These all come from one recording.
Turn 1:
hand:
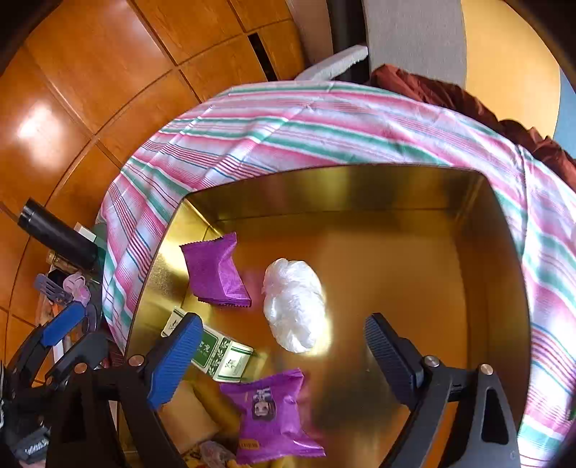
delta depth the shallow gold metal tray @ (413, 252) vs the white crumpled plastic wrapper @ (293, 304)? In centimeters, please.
2.3 centimeters
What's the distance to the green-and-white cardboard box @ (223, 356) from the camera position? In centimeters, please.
13.1 centimeters
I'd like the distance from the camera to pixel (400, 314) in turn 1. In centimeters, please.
13.7 centimeters
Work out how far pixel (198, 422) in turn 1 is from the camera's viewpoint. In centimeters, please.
11.8 centimeters
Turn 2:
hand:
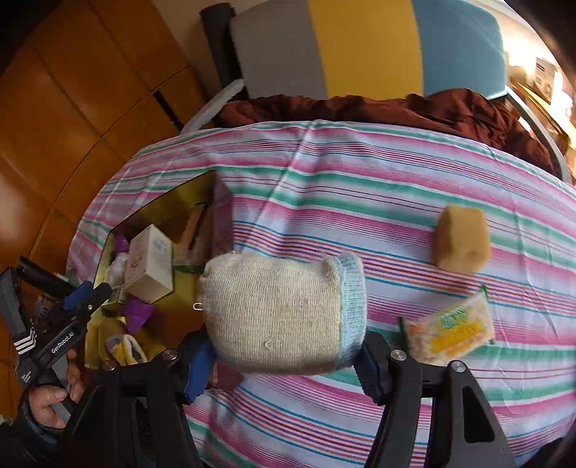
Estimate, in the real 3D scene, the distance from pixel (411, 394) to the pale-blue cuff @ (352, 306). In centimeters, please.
4.3 centimeters
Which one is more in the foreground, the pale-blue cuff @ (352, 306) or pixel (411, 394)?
Pixel (411, 394)
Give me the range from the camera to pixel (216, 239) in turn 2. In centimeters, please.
22.5 centimeters
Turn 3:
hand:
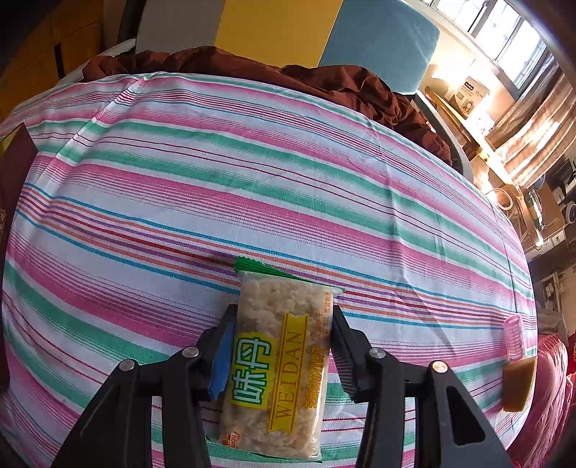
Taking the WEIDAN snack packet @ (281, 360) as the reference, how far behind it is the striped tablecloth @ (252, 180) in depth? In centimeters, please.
6.9 centimeters
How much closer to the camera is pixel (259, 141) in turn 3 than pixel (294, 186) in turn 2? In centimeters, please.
11.5 centimeters
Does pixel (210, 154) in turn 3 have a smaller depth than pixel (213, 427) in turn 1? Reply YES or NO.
NO
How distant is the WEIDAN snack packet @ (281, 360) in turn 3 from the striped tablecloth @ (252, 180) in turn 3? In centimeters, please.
13.0 centimeters
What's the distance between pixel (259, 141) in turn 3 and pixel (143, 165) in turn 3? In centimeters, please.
10.6 centimeters
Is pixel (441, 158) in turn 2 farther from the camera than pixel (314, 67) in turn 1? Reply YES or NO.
NO
